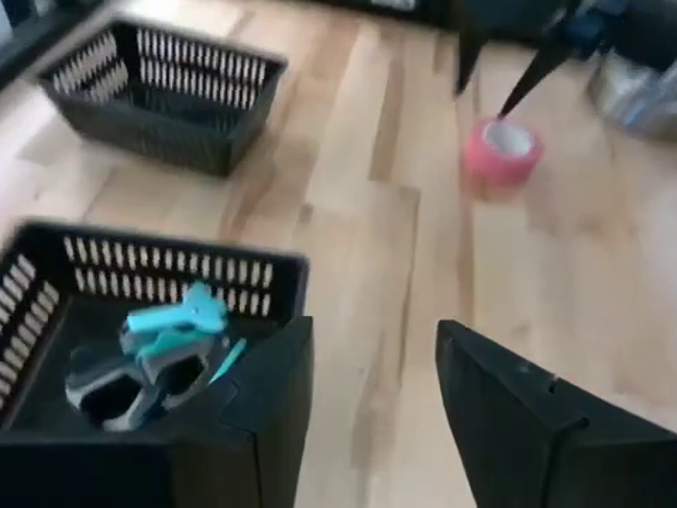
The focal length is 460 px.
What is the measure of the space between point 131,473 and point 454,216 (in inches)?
13.50

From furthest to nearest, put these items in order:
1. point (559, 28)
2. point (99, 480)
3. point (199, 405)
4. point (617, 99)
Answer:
point (617, 99)
point (559, 28)
point (199, 405)
point (99, 480)

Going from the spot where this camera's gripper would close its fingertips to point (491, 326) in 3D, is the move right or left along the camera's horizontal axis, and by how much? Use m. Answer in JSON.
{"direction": "right", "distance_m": 0.091}

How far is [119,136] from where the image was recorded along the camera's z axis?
33.4 centimetres

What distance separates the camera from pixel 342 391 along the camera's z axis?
10.24 inches

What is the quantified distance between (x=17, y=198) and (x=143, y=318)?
16.6cm

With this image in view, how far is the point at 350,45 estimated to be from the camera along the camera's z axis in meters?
0.497

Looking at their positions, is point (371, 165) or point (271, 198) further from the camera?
point (371, 165)

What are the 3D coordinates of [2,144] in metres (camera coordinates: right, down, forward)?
(-0.257, -0.083, 0.343)

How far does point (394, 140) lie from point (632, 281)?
0.719 feet

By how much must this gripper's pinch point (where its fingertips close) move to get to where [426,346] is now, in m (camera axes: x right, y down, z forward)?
(0.046, 0.038, 0.176)

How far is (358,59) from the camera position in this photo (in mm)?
483

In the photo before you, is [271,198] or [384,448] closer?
[384,448]

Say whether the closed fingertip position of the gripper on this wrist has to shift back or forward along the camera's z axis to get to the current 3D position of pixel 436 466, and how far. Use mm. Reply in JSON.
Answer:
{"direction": "forward", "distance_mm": 132}

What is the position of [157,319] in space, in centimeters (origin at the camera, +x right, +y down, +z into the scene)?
(-9.3, 3.4, 23.2)

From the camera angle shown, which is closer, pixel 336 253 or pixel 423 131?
pixel 336 253

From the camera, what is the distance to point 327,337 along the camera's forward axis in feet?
0.918

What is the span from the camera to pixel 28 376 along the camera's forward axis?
237mm

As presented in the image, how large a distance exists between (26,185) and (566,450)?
37.3cm

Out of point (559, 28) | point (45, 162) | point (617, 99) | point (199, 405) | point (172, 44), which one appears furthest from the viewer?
point (617, 99)

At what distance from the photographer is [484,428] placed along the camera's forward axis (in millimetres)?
79

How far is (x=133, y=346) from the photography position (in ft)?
0.738

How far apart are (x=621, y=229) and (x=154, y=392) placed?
36.6 centimetres

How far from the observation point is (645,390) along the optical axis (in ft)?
0.933

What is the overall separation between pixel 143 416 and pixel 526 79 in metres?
0.318

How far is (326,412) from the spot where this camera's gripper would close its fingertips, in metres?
0.158

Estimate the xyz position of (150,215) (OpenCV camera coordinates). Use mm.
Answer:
(-133, -27, 321)
